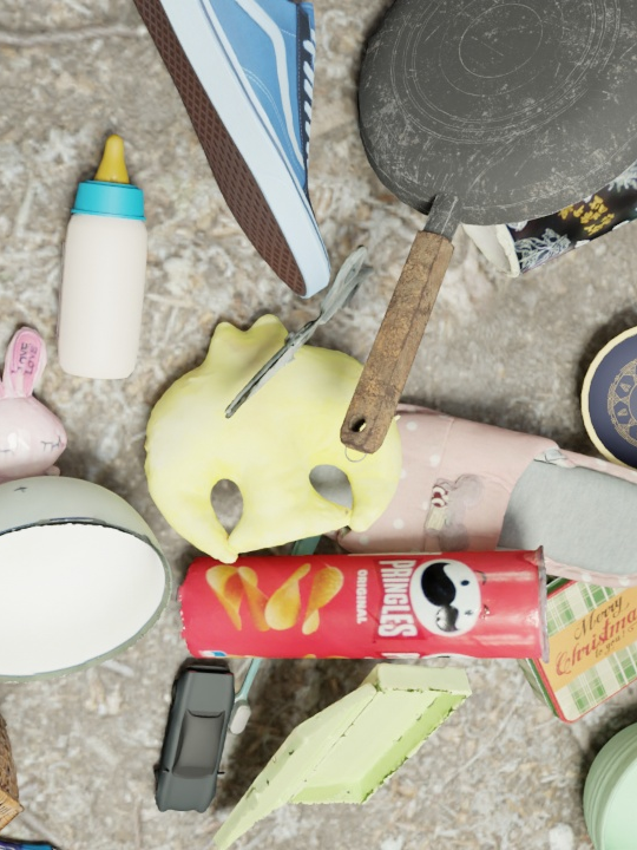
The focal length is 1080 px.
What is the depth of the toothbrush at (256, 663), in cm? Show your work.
Edge pixels: (306, 538), (229, 732)
True size parallel to the image plane ≈ 14.9 cm
Size in pixels = sqrt((306 - 229)^2 + (732 - 538)^2) = 209 px
Distance = focal length * true size / size in pixels = 1080 * 14.9 / 209 = 77.0 cm
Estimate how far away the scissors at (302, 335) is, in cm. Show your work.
Edge pixels: (366, 248), (230, 417)
True size parallel to the image plane ≈ 13.7 cm
Size in pixels = sqrt((366 - 230)^2 + (417 - 248)^2) = 217 px
Distance = focal length * true size / size in pixels = 1080 * 13.7 / 217 = 68.2 cm
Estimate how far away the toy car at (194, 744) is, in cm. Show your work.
Edge pixels: (209, 659), (178, 811)
True size parallel to the image plane ≈ 10.9 cm
Size in pixels = sqrt((209 - 178)^2 + (811 - 659)^2) = 155 px
Distance = focal length * true size / size in pixels = 1080 * 10.9 / 155 = 75.9 cm
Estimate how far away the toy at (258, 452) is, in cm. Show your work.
Edge pixels: (145, 438), (399, 438)
True size parallel to the image plane ≈ 16.4 cm
Size in pixels = 399 - 145 = 254 px
Distance = focal length * true size / size in pixels = 1080 * 16.4 / 254 = 69.7 cm
